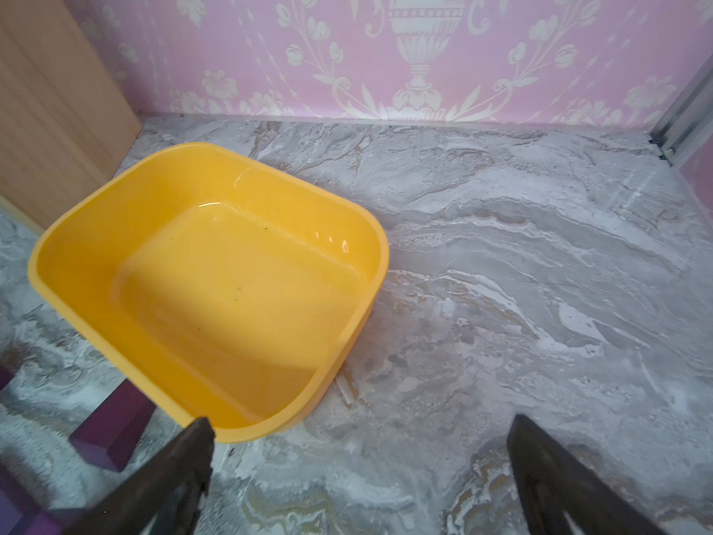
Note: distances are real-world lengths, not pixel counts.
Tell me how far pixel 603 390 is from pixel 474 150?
25.9cm

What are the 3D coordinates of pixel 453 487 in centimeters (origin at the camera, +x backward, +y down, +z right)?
(-18.6, 12.5, 5.9)

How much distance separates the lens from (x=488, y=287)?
0.846 feet

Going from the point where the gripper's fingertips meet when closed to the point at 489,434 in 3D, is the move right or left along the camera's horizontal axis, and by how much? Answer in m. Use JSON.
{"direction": "right", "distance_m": 0.087}

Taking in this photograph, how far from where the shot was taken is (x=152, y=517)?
0.244 feet

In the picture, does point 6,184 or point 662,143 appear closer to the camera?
point 6,184

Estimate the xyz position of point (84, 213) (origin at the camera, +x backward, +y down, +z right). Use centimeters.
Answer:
(-24.0, -4.1, -21.9)

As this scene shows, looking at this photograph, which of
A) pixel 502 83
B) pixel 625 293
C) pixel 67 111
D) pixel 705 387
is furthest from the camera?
pixel 502 83

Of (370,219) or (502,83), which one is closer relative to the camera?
(370,219)

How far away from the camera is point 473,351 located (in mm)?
230

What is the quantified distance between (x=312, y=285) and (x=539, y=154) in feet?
0.981

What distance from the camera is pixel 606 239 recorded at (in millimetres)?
279

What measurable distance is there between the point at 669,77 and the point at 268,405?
53.8 cm

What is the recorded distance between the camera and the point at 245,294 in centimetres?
26.1

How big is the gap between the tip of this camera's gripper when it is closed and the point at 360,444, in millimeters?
120

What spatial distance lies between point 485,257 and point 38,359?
1.257 ft

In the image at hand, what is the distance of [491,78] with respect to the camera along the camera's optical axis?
1.221ft

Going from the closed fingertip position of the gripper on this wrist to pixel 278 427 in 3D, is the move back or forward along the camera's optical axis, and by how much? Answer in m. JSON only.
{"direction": "forward", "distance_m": 0.051}

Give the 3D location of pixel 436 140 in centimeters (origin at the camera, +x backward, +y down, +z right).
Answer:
(-37.1, -14.7, 9.9)

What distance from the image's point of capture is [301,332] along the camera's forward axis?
239 millimetres

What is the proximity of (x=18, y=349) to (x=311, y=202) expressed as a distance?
26.6cm

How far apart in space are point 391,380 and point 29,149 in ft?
1.220

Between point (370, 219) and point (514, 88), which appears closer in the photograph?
point (370, 219)

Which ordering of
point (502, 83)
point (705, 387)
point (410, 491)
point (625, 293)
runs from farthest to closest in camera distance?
point (502, 83)
point (625, 293)
point (705, 387)
point (410, 491)

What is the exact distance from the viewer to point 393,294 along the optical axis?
25.8 centimetres

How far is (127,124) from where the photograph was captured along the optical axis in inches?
15.30

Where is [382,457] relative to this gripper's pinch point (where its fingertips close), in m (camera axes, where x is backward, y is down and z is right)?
(-0.100, 0.065, 0.017)
